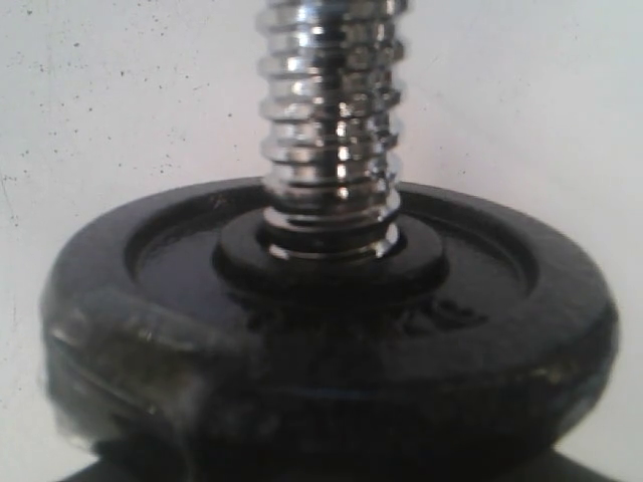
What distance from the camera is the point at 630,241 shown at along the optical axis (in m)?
0.22

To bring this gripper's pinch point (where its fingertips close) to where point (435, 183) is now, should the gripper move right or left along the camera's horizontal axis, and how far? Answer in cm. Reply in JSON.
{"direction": "right", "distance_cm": 4.4}

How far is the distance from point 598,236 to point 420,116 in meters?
0.10

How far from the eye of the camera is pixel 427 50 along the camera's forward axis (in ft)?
0.64

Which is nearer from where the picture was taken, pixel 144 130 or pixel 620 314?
pixel 144 130

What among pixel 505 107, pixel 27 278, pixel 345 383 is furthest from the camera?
pixel 505 107

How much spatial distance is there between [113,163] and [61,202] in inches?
0.77

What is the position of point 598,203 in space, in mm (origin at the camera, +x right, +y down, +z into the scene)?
(121, -7, 217)

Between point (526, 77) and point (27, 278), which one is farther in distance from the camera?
point (526, 77)

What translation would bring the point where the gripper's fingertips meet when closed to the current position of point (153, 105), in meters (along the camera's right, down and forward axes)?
(-0.057, -0.069, 0.045)

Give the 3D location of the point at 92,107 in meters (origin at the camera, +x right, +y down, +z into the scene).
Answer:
(-0.072, -0.035, 0.159)

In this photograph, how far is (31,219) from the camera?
15.5cm

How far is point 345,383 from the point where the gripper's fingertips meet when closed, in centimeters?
5.4

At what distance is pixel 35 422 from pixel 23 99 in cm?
10.5

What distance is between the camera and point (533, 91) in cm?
20.8

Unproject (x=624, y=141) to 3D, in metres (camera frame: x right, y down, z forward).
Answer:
(0.135, -0.034, 0.221)

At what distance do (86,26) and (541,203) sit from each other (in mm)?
183

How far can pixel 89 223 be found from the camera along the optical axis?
15.8 cm

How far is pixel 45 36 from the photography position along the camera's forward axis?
0.15 meters

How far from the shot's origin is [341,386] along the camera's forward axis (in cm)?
6.6

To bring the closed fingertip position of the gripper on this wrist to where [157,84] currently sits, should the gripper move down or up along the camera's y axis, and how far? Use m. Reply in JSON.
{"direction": "up", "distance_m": 0.076}

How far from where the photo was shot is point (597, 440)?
8.51 inches

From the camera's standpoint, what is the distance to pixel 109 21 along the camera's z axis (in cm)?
16.0

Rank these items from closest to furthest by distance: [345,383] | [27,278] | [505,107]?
1. [345,383]
2. [27,278]
3. [505,107]

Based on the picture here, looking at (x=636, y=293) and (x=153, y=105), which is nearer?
(x=153, y=105)
